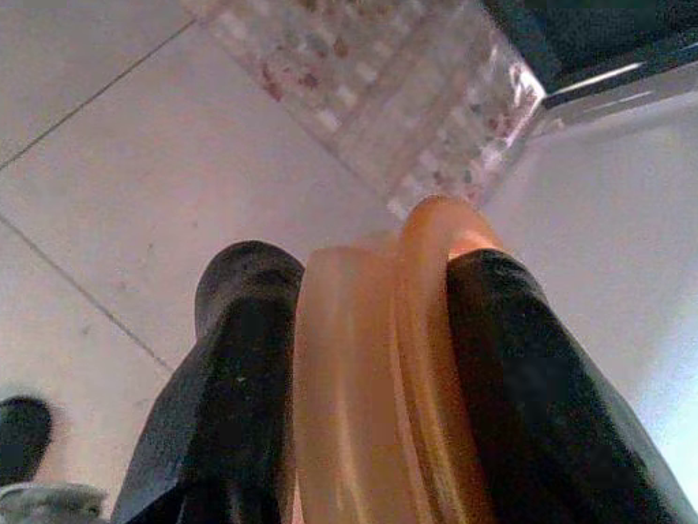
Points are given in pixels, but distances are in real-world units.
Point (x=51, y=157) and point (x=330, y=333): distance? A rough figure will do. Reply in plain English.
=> The distance from point (x=51, y=157) to point (x=330, y=333) is 63 centimetres.
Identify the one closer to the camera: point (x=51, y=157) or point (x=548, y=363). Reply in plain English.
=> Weighing point (x=51, y=157) against point (x=548, y=363) for camera distance, the nearer is point (x=548, y=363).
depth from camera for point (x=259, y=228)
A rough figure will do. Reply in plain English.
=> The range from the camera to point (x=259, y=228) is 72 centimetres.
